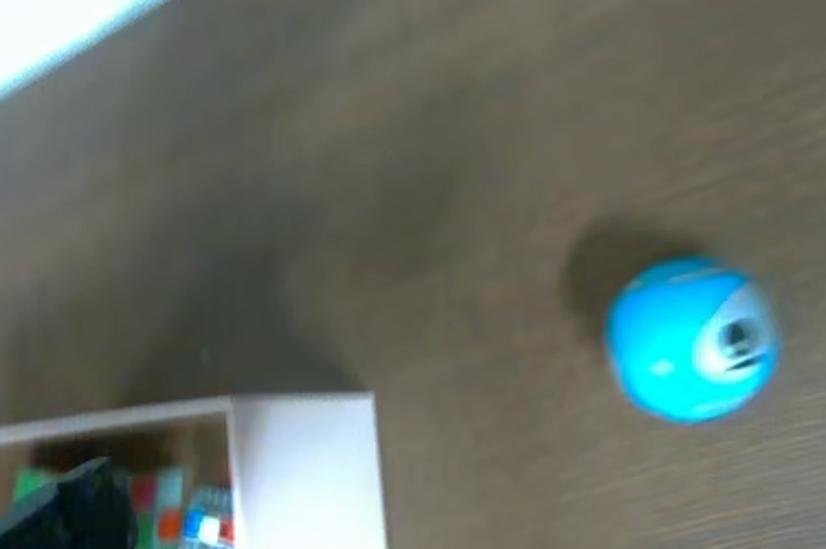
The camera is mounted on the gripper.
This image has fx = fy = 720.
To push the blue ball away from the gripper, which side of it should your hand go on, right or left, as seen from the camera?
Left.
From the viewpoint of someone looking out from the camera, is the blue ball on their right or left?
Right.
